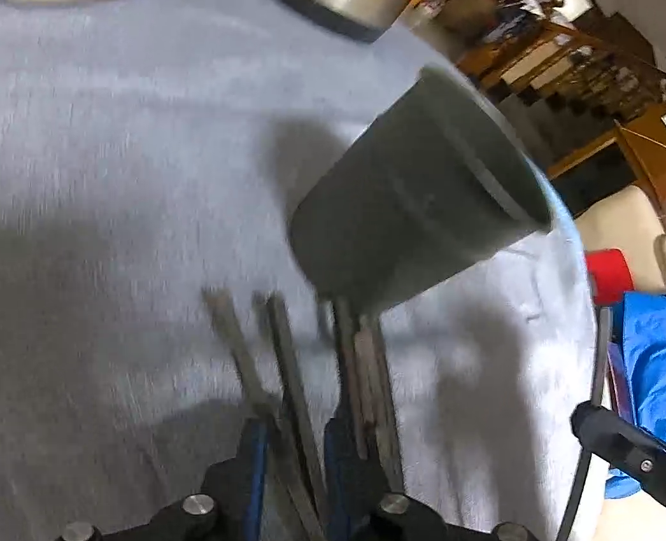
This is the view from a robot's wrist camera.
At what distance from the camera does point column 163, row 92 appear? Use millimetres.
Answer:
187
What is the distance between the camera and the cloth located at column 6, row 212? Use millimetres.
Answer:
113
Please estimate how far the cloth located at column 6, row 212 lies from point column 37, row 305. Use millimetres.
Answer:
44
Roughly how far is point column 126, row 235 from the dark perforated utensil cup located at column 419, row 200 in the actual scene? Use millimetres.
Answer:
112
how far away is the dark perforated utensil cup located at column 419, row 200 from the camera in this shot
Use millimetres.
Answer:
128
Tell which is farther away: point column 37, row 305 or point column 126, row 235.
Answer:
point column 126, row 235
